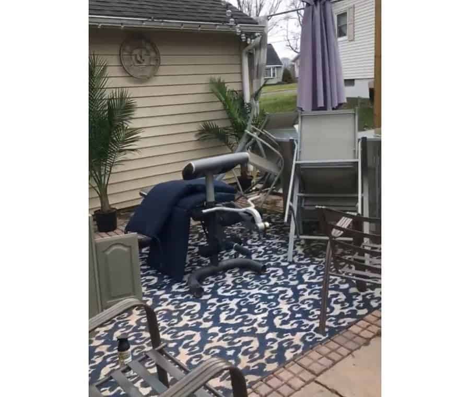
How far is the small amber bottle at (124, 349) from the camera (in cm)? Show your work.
Edges: (121, 335), (125, 366)
Real size ≈ 13.3 cm
Apparent size = √((125 - 121)² + (366 - 335)²) = 31 px
Focal length ≈ 460 px
Distance from the camera = focal length · real size / apparent size = 460 · 13.3 / 31 = 197.4 cm
